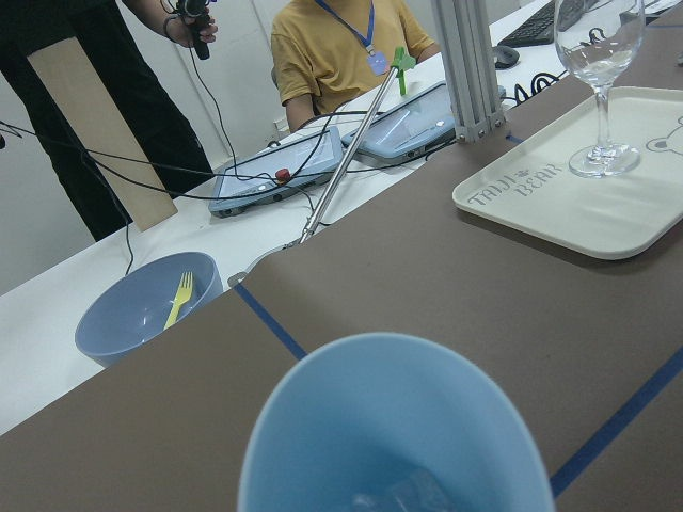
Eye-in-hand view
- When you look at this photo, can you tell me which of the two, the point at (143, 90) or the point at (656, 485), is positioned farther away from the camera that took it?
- The point at (143, 90).
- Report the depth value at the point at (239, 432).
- 403 millimetres.
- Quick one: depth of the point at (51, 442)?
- 469 millimetres.
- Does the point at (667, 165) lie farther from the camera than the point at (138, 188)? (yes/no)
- No.
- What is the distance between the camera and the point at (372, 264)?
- 527 millimetres.
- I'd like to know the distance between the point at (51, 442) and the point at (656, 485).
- 493 millimetres.
